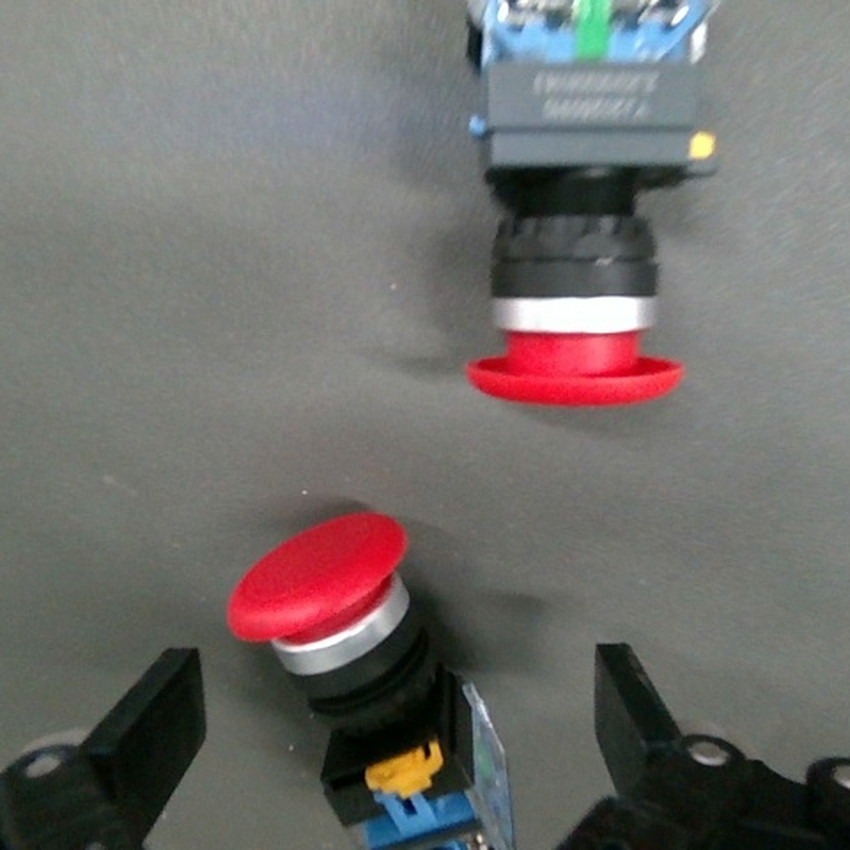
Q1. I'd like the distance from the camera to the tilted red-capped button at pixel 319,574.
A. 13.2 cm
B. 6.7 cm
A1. A

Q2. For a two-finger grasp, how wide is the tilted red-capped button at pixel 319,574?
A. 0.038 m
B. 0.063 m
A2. A

